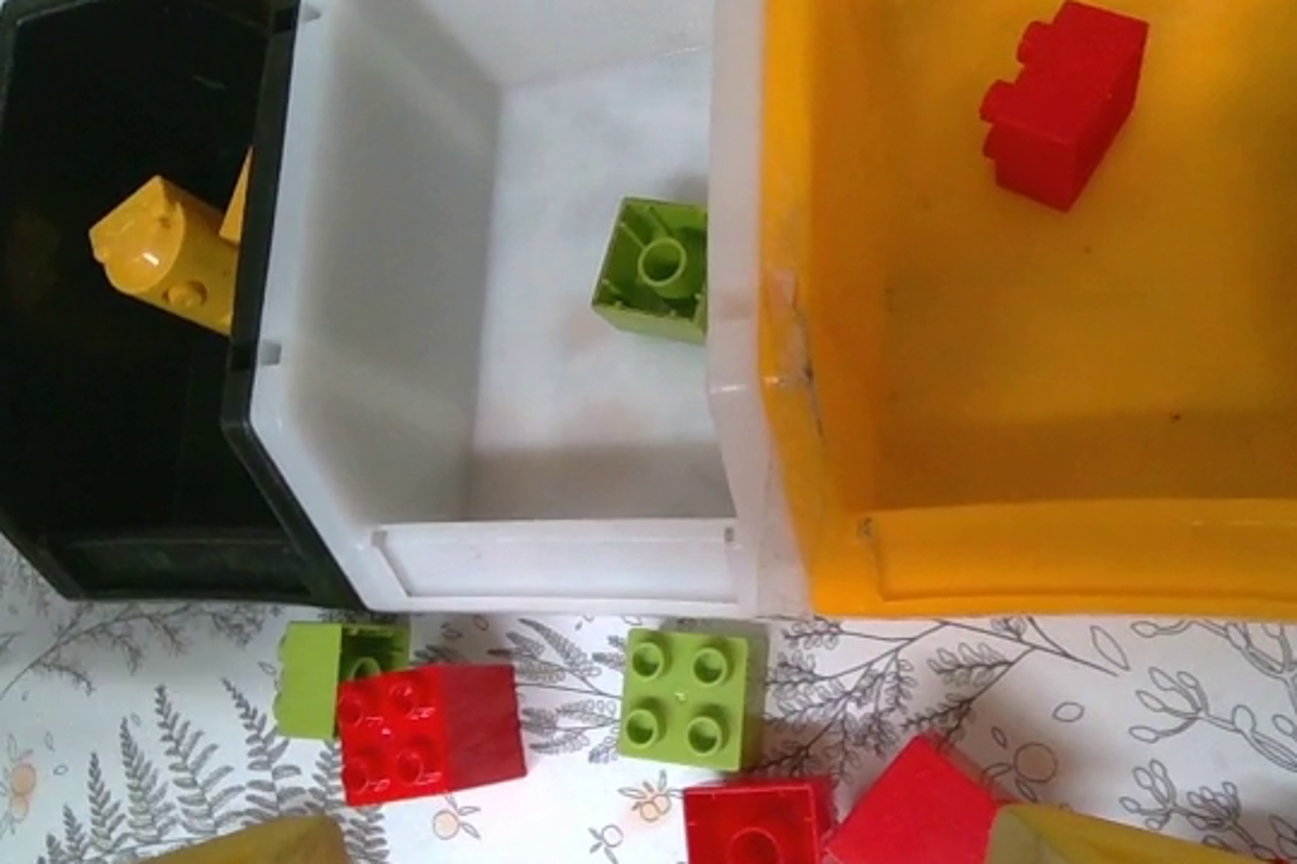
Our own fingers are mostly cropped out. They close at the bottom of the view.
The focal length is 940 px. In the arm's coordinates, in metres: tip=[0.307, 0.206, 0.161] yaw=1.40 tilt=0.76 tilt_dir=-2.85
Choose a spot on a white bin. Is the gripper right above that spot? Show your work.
White bin: at (530, 561)
Spot straight below the gripper: (878, 779)
Offset right in the picture: about -0.078 m
Offset up in the picture: about 0.051 m
Picture right, in the arm's axes = (cos(yaw), sin(yaw)) = (cos(1.40), sin(1.40)) = (0.170, 0.985)
Picture up, in the arm's axes = (-sin(yaw), cos(yaw)) = (-0.985, 0.170)
Move = offset right * picture right + offset up * picture up = -0.078 * (0.170, 0.985) + 0.051 * (-0.985, 0.170) = (-0.063, -0.068) m
New position = tip + move = (0.307, 0.206) + (-0.063, -0.068) = (0.244, 0.138) m
Length of the move = sqrt((-0.063)^2 + (-0.068)^2) = 0.093 m
Lined up (within 0.02 m)? 0.093 >= 0.02, so no
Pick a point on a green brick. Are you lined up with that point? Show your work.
Green brick: at (687, 691)
Spot straight below the gripper: (878, 779)
Offset right in the picture: about -0.047 m
Offset up in the picture: about 0.019 m
Picture right, in the arm's axes = (cos(yaw), sin(yaw)) = (cos(1.40), sin(1.40)) = (0.170, 0.985)
Picture up, in the arm's axes = (-sin(yaw), cos(yaw)) = (-0.985, 0.170)
Move = offset right * picture right + offset up * picture up = -0.047 * (0.170, 0.985) + 0.019 * (-0.985, 0.170) = (-0.027, -0.043) m
New position = tip + move = (0.307, 0.206) + (-0.027, -0.043) = (0.280, 0.163) m
Length of the move = sqrt((-0.027)^2 + (-0.043)^2) = 0.051 m
Lined up (within 0.02 m)? 0.051 >= 0.02, so no
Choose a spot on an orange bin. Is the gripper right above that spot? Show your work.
Orange bin: at (1084, 561)
Spot straight below the gripper: (878, 779)
Offset right in the picture: about 0.044 m
Offset up in the picture: about 0.041 m
Picture right, in the arm's axes = (cos(yaw), sin(yaw)) = (cos(1.40), sin(1.40)) = (0.170, 0.985)
Picture up, in the arm's axes = (-sin(yaw), cos(yaw)) = (-0.985, 0.170)
Move = offset right * picture right + offset up * picture up = 0.044 * (0.170, 0.985) + 0.041 * (-0.985, 0.170) = (-0.033, 0.050) m
New position = tip + move = (0.307, 0.206) + (-0.033, 0.050) = (0.274, 0.256) m
Length of the move = sqrt((-0.033)^2 + 0.050^2) = 0.060 m
Lined up (within 0.02 m)? 0.060 >= 0.02, so no
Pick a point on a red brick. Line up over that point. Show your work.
Red brick: at (1064, 99)
Spot straight below the gripper: (878, 779)
Offset right in the picture: about 0.052 m
Offset up in the picture: about 0.142 m
Picture right, in the arm's axes = (cos(yaw), sin(yaw)) = (cos(1.40), sin(1.40)) = (0.170, 0.985)
Picture up, in the arm's axes = (-sin(yaw), cos(yaw)) = (-0.985, 0.170)
Move = offset right * picture right + offset up * picture up = 0.052 * (0.170, 0.985) + 0.142 * (-0.985, 0.170) = (-0.131, 0.075) m
New position = tip + move = (0.307, 0.206) + (-0.131, 0.075) = (0.176, 0.281) m
Length of the move = sqrt((-0.131)^2 + 0.075^2) = 0.151 m
Lined up before moving (within 0.02 m)? 0.151 >= 0.02, so no
